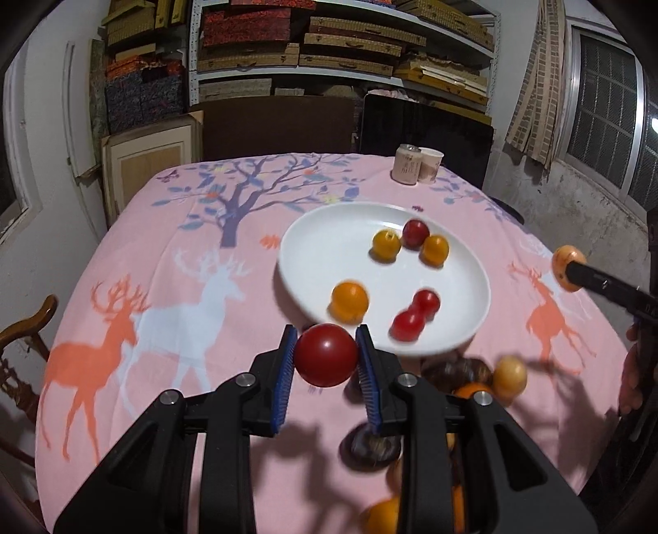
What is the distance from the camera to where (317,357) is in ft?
0.327

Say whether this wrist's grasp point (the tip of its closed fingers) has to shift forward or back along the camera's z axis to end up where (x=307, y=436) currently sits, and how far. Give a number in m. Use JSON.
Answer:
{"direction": "forward", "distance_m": 0.033}

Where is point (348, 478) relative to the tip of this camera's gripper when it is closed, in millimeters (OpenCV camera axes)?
(17, 118, 8)

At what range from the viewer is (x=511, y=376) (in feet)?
0.562

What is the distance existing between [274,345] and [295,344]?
12.1cm

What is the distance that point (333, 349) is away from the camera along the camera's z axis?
101mm

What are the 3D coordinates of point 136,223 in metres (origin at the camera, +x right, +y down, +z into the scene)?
(-0.328, -0.083, 0.344)

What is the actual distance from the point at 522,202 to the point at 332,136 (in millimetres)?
1317

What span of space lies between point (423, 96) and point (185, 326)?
1755 mm

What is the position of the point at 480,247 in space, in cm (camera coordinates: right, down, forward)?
(27.2, -4.0, 38.3)

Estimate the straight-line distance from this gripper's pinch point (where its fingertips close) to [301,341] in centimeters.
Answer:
2.6

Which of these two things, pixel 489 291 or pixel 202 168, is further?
pixel 202 168

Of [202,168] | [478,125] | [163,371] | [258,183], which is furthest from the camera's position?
[478,125]

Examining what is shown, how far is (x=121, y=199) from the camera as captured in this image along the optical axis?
1061 mm

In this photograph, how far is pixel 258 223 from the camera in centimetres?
37.2

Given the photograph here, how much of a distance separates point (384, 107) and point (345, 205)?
3.721 feet

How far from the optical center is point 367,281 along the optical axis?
0.293 meters

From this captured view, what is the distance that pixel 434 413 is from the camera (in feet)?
0.201

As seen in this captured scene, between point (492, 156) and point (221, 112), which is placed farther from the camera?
point (492, 156)

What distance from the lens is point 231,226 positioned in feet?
1.199

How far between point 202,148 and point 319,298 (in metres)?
1.277

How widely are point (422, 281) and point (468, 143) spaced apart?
159.6 cm

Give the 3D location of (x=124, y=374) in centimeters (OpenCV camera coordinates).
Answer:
(-19.1, 9.8, 16.9)

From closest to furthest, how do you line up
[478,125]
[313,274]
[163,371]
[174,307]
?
[163,371] < [174,307] < [313,274] < [478,125]

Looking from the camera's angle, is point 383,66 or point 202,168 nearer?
point 202,168

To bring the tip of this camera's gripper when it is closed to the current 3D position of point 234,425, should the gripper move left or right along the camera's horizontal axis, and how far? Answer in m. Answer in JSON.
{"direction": "left", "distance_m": 0.025}

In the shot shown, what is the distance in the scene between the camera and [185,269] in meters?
0.273
